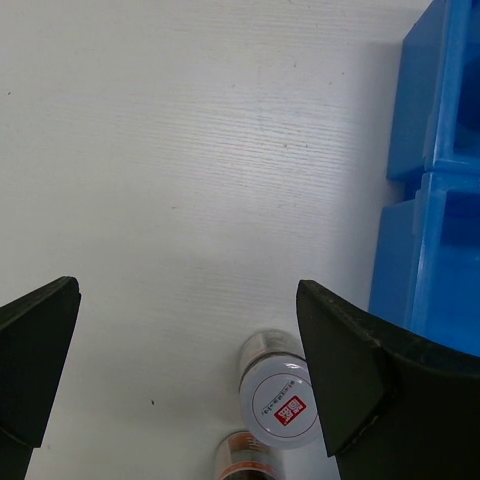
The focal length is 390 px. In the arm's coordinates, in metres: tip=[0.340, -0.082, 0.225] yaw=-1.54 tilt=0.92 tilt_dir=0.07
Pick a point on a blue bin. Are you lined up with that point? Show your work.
Blue bin: pixel (450, 270)
Spot straight below the gripper: (208, 269)
Offset right in the picture ≈ 0.213 m
Offset up in the picture ≈ -0.001 m
Picture right, in the arm's axes = (cos(yaw), sin(yaw)) = (cos(-1.54), sin(-1.54)) = (0.031, -1.000)
Picture up, in the arm's axes = (-sin(yaw), cos(yaw)) = (1.000, 0.031)
Move = offset right × picture right + offset up × picture up = 0.213 × (0.031, -1.000) + (-0.001) × (1.000, 0.031) = (0.006, -0.213) m
Target = tip + move = (0.340, -0.082) + (0.006, -0.213) = (0.346, -0.295) m
Distance to move = √(0.006² + (-0.213)²) = 0.213 m
Lined up (within 0.02 m)? 0.213 ≥ 0.02, so no
